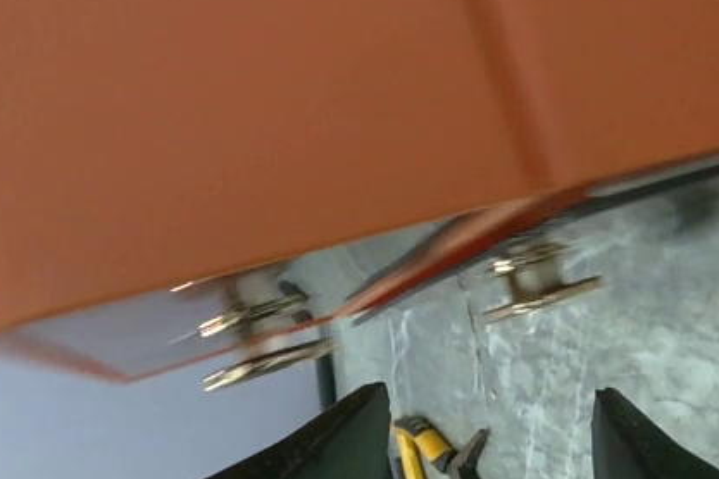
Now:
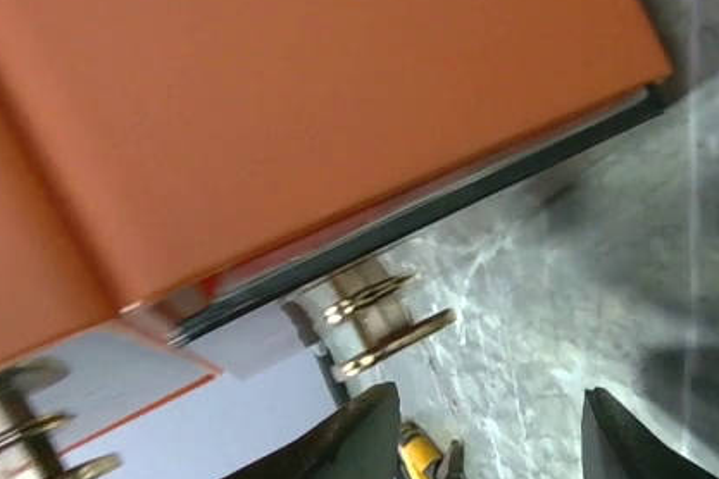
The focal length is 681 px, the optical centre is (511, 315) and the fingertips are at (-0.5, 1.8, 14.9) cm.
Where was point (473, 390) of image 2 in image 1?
[525, 378]
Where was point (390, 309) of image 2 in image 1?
[546, 270]
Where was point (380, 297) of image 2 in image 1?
[545, 258]
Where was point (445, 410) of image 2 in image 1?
[478, 401]
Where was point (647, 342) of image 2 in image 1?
out of view
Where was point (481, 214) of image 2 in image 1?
[606, 215]
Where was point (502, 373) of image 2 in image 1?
[571, 359]
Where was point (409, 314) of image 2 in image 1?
[562, 276]
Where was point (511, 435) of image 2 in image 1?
[558, 420]
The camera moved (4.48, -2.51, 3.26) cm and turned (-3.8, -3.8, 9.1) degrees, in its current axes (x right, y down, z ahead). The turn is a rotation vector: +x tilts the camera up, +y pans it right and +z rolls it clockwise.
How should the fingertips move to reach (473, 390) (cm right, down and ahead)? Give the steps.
Match in image 1: (525, 378)
Lens distortion: small
With the camera's turn undone = (525, 378) rotated by (3.8, 3.8, -9.1) degrees = (576, 326)
Parallax in x = 576 - 473 = 103 px
Pixels from centre = 576 - 511 = 65 px
Depth = (focal length * move right - pixels from centre * move ahead) / parallax = (681 * 4.48 - 65 * 3.26) / 103 = (3050.88 - 211.9) / 103 = 2838.98 / 103 = 27.6 cm
Right of the camera = (x - centre x) * depth / focal length = (473 - 511) * 27.6 / 681 = -1.5 cm
Down from the camera = (y - centre y) * depth / focal length = (390 - 315) * 27.6 / 681 = 3.0 cm
Offset = (right, down, depth) - fingertips = (-1.5, 3.0, 27.6) - (-0.5, 1.8, 14.9) = (-1.0, 1.2, 12.7) cm
If I closed now, would that point be between the fingertips? no
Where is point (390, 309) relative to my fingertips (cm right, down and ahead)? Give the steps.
Match in image 1: (546, 270)
Lens distortion: small
With the camera's turn undone = (546, 270) rotated by (3.8, 3.8, -9.1) degrees = (580, 216)
Parallax in x = 580 - 390 = 190 px
Pixels from centre = 580 - 511 = 69 px
Depth = (focal length * move right - pixels from centre * move ahead) / parallax = (681 * 4.48 - 69 * 3.26) / 190 = (3050.88 - 224.94) / 190 = 2825.94 / 190 = 14.9 cm
Right of the camera = (x - centre x) * depth / focal length = (390 - 511) * 14.9 / 681 = -2.6 cm
Down from the camera = (y - centre y) * depth / focal length = (309 - 315) * 14.9 / 681 = -0.1 cm
Offset = (right, down, depth) - fingertips = (-2.6, -0.1, 14.9) - (-0.5, 1.8, 14.9) = (-2.1, -1.9, 0.0) cm
If I closed now, would that point be between the fingertips? maybe
